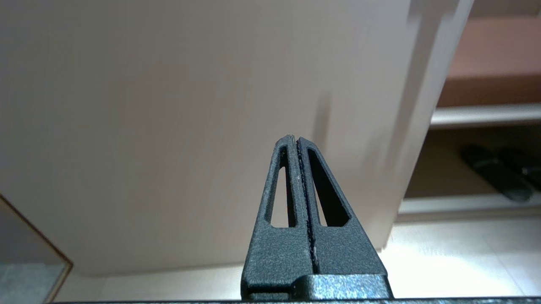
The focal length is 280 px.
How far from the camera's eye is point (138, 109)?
49.5 centimetres

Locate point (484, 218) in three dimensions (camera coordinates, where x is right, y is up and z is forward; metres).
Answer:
(0.701, -0.206, 0.900)

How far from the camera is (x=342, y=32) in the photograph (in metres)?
0.43

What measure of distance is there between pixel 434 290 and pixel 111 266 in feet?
3.07

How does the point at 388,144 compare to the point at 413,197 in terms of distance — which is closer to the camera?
the point at 388,144

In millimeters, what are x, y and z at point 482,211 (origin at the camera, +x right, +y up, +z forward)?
(693, -183, 897)

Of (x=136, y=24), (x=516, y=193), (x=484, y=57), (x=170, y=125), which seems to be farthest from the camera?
(x=516, y=193)

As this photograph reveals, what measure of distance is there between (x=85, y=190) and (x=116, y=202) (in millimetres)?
69

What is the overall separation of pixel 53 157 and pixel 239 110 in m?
0.39

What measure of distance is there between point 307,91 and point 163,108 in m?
0.26

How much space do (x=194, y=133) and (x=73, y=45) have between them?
230mm

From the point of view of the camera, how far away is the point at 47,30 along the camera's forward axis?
0.40 metres

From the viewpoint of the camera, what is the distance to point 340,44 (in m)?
0.44

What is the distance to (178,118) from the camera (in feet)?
1.68

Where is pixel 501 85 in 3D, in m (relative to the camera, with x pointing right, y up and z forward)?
(0.540, 0.166, 0.642)

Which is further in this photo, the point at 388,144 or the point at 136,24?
the point at 388,144

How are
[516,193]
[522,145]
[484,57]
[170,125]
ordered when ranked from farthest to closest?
[522,145]
[516,193]
[484,57]
[170,125]

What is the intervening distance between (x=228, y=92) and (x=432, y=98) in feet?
1.25

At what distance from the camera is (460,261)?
80.0cm

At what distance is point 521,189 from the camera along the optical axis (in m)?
0.88

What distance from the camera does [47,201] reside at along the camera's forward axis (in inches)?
24.82

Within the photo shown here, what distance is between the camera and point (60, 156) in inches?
21.64

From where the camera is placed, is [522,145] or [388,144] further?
[522,145]
